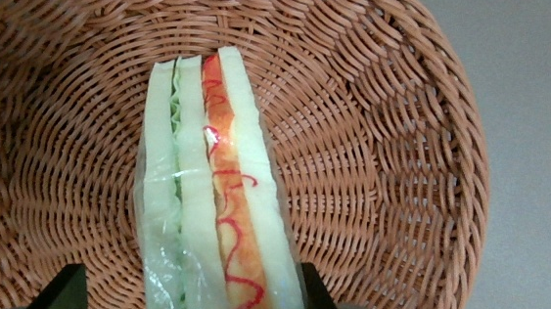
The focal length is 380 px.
[INFO] the plastic-wrapped triangular white-bread sandwich at <218, 218> vertical offset from gripper line, tool frame: Up 1.2 inches.
[INFO] the plastic-wrapped triangular white-bread sandwich at <218, 218> L-R distance from jaws: Right 0.2 inches.
